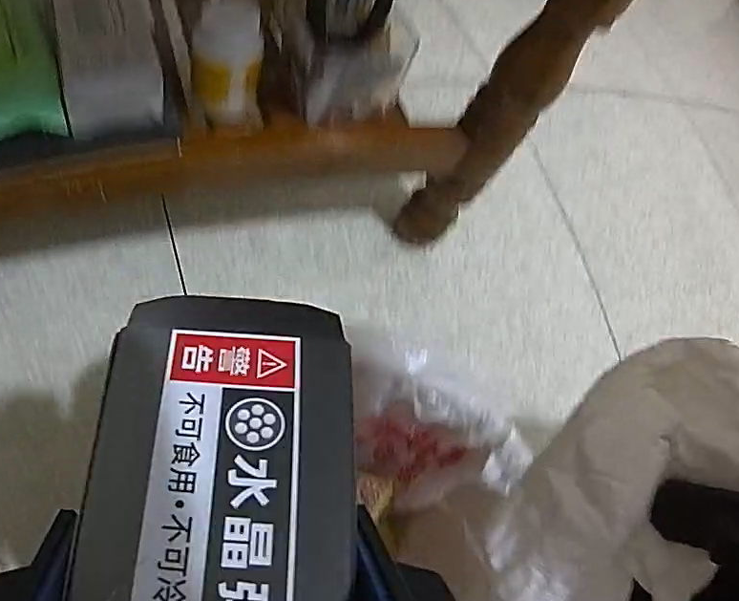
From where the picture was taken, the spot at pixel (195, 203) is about 22.5 in away.
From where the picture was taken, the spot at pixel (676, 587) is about 5.0 in away.
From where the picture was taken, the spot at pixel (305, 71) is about 15.7 in away.
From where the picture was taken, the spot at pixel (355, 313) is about 22.9 in away.
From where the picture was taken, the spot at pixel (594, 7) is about 13.3 in away.
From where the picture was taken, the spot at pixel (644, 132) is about 35.2 in away.
